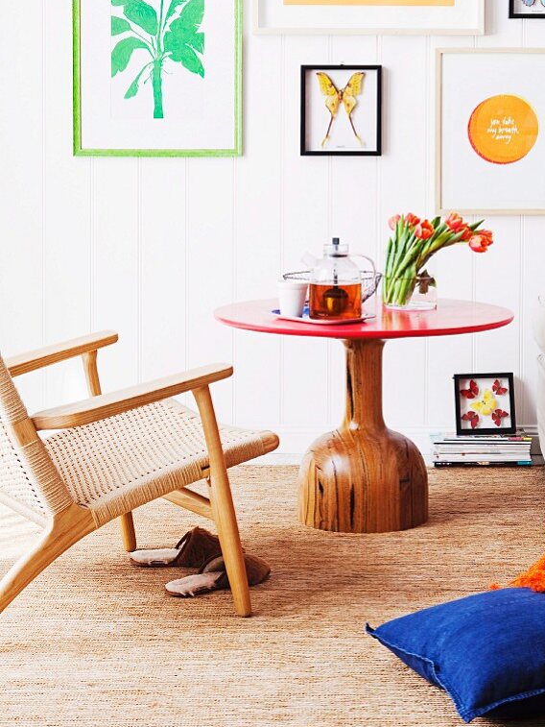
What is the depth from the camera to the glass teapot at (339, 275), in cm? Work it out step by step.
Opposite edges: (338, 237), (338, 322)
Real size parallel to the image plane ≈ 21.6 cm
Size in pixels = 322 − 237 = 85 px
Focal length ≈ 1050 px
Distance = focal length × real size ÷ size in pixels = 1050 × 21.6 ÷ 85 = 266.8 cm
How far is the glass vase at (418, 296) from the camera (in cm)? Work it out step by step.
Opposite edges: (385, 309), (429, 273)
Real size parallel to the image plane ≈ 15.8 cm
Size in pixels = √((429 − 385)² + (309 − 273)²) = 57 px
Distance = focal length × real size ÷ size in pixels = 1050 × 15.8 ÷ 57 = 291.1 cm
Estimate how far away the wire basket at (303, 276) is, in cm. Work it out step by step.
Opposite edges: (282, 278), (380, 280)
Real size parallel to the image plane ≈ 27.8 cm
Size in pixels = √((380 − 282)² + (280 − 278)²) = 98 px
Distance = focal length × real size ÷ size in pixels = 1050 × 27.8 ÷ 98 = 297.9 cm
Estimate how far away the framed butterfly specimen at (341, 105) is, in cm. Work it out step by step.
Opposite edges: (341, 65), (341, 156)
Real size parallel to the image plane ≈ 31.4 cm
Size in pixels = 156 − 65 = 91 px
Distance = focal length × real size ÷ size in pixels = 1050 × 31.4 ÷ 91 = 362.3 cm
